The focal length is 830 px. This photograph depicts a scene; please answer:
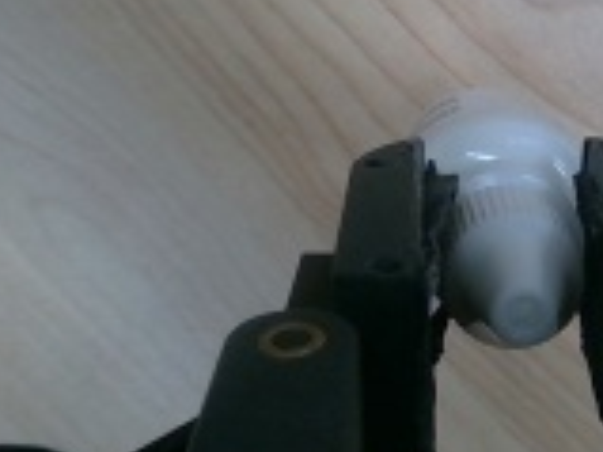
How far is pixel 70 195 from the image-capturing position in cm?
20.5

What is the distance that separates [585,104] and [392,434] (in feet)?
0.399

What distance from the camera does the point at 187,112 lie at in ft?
0.642

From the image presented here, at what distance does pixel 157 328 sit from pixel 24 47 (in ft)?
0.237

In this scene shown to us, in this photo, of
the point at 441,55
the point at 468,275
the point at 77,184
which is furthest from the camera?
the point at 77,184

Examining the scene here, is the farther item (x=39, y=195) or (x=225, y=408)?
(x=39, y=195)

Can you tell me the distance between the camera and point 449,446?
203 millimetres

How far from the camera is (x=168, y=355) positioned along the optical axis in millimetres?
210

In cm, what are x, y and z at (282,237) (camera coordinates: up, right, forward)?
(-0.2, -0.4, 19.8)

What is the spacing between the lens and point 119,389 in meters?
0.214

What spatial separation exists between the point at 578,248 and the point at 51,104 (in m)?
0.142

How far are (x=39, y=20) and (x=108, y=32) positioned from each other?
0.052 ft

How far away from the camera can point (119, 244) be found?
0.206 meters

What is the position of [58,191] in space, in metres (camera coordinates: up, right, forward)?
(0.008, -0.056, 0.205)

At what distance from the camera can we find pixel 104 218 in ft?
0.672

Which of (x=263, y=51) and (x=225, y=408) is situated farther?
(x=263, y=51)

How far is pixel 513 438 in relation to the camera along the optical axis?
7.87 inches

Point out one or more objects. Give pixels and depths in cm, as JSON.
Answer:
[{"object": "small white tube", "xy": [506, 233], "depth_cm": 9.2}]
